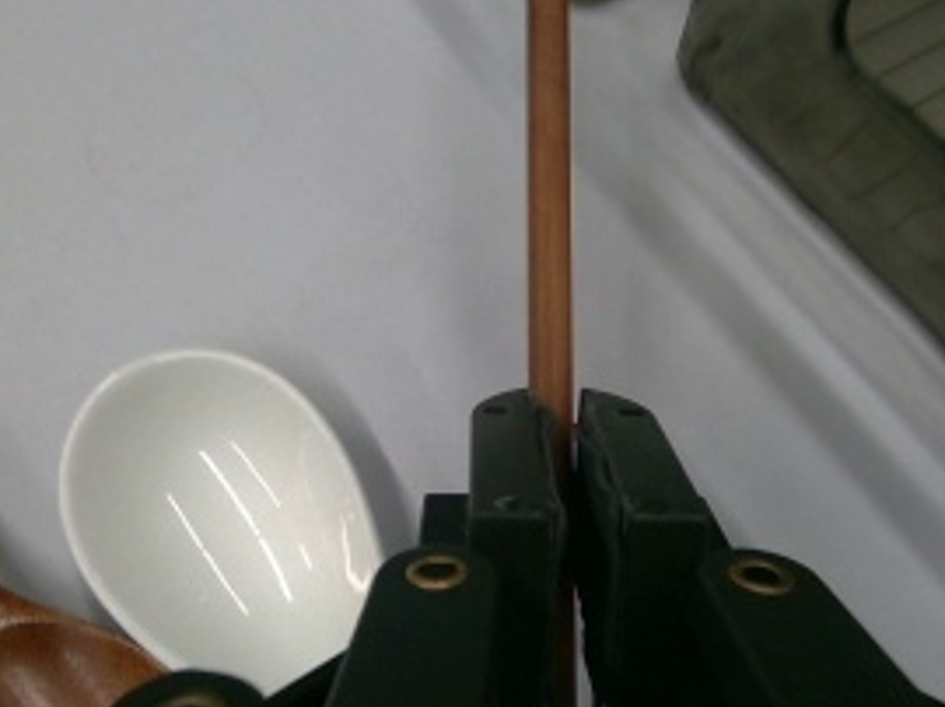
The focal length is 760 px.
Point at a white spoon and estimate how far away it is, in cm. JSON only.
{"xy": [215, 502], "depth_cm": 11.8}
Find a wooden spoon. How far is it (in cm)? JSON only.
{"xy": [22, 670], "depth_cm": 11.0}
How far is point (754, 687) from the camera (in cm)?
5.7
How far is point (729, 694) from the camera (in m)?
0.061
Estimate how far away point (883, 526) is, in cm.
12.6
